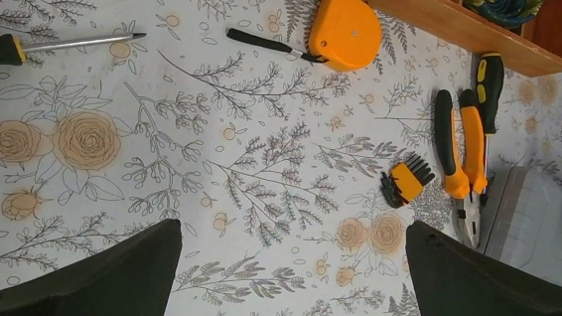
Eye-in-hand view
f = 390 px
The side of the image the longer screwdriver at (4,49) must move toward to reach the grey case at (540,230) is the right.
the grey case at (540,230) is the destination; in depth from the camera, the longer screwdriver at (4,49) goes farther
the on-screen vertical direction for getting the longer screwdriver at (4,49) to the grey case at (540,230) is down
